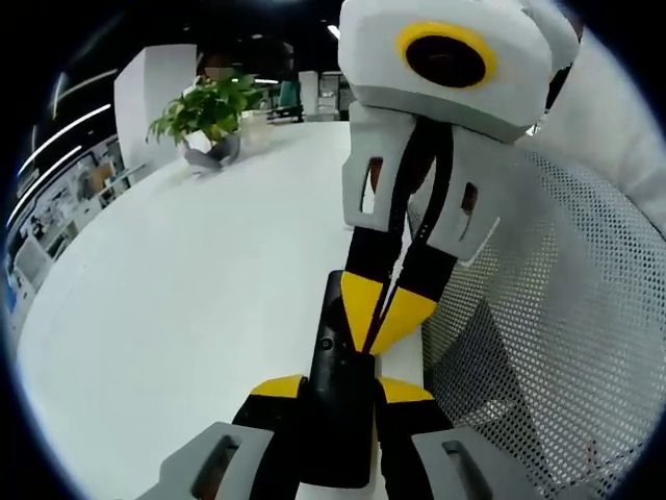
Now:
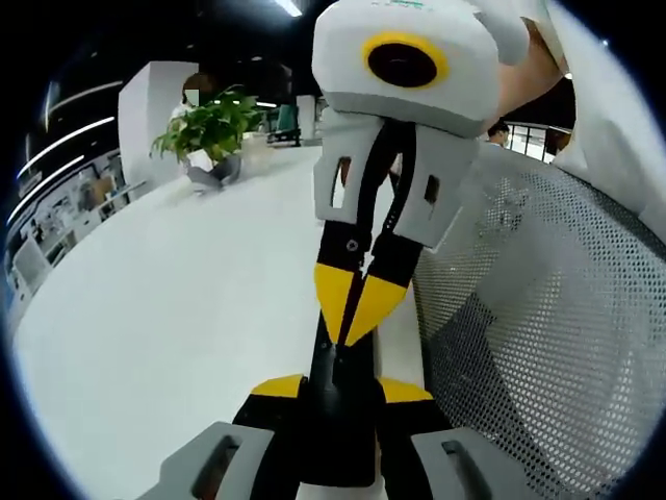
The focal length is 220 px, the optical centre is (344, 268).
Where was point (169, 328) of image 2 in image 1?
[168, 323]
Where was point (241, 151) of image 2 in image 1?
[240, 130]
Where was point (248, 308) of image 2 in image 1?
[246, 300]
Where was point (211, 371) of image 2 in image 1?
[211, 368]
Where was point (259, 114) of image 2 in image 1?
[259, 91]
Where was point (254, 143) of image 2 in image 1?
[253, 121]
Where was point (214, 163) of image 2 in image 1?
[213, 143]
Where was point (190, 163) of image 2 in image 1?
[189, 144]
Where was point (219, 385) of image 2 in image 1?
[218, 383]
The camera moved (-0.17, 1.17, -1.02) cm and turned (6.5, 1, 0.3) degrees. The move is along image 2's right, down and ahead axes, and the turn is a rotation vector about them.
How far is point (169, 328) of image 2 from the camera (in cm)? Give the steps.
Match in image 1: (168, 323)
Lens distortion: too large to triangulate
Estimated depth ≈ 14.8 cm
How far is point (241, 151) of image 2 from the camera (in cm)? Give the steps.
Match in image 1: (240, 130)
Lens distortion: too large to triangulate
Estimated depth ≈ 54.3 cm
